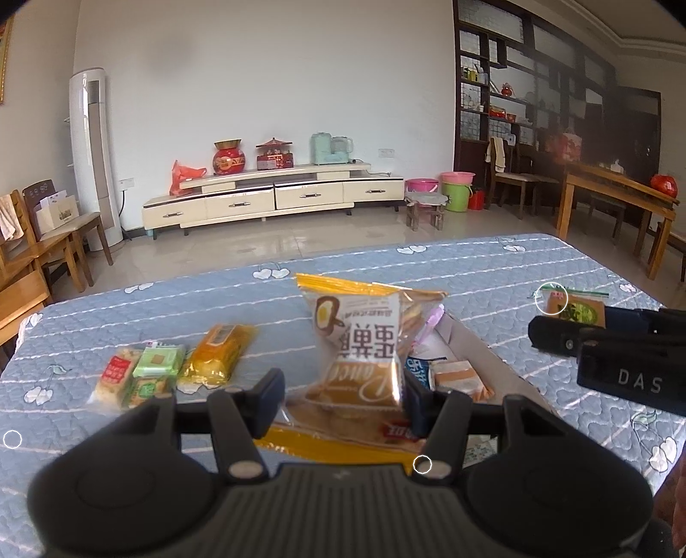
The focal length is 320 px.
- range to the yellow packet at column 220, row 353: 0.3 m
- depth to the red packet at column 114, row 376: 0.3 m
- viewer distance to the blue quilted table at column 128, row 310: 0.5 m
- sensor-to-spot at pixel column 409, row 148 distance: 2.7 m
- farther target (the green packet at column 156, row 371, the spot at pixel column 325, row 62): the spot at pixel column 325, row 62
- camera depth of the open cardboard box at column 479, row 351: 0.3 m
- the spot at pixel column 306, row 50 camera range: 2.1 m
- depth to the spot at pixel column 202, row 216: 2.3 m
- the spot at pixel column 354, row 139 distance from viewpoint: 2.6 m
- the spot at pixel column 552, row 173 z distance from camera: 2.8 m
